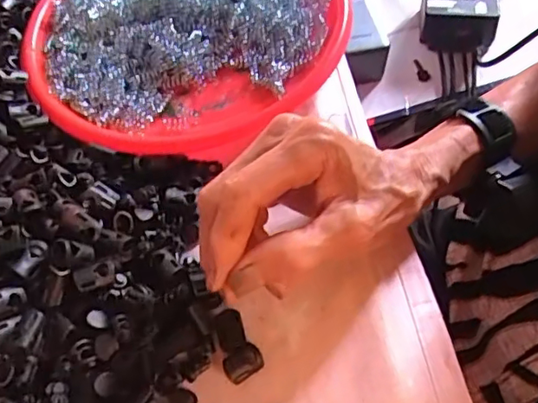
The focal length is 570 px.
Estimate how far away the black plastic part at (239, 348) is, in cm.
29.1
